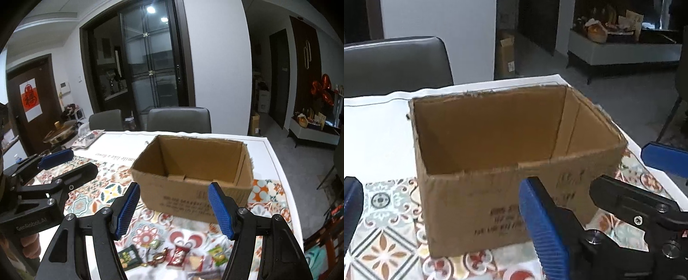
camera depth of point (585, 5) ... 243 cm
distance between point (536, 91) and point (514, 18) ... 350 cm
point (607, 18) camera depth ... 249 cm
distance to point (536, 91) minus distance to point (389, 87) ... -26 cm
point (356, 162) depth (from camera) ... 44 cm
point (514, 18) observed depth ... 355 cm
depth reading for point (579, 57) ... 251 cm
